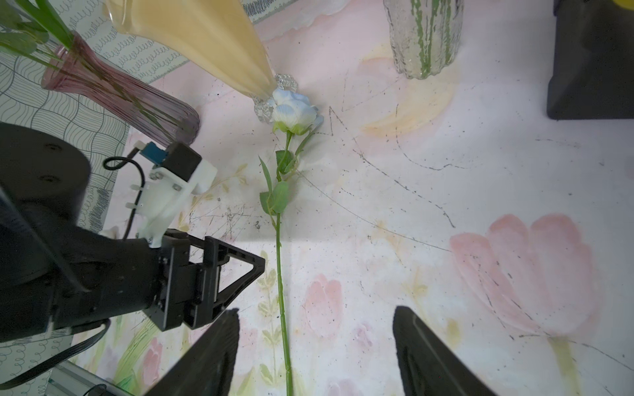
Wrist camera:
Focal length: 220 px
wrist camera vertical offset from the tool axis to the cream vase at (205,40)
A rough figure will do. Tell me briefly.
Just 12 centimeters up.

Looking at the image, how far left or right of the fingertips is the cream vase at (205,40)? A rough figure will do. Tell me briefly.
13 centimeters to the left.

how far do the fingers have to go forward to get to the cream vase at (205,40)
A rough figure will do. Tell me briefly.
It's 24 centimeters.

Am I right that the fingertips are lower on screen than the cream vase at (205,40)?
Yes.

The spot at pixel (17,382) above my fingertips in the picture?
No.

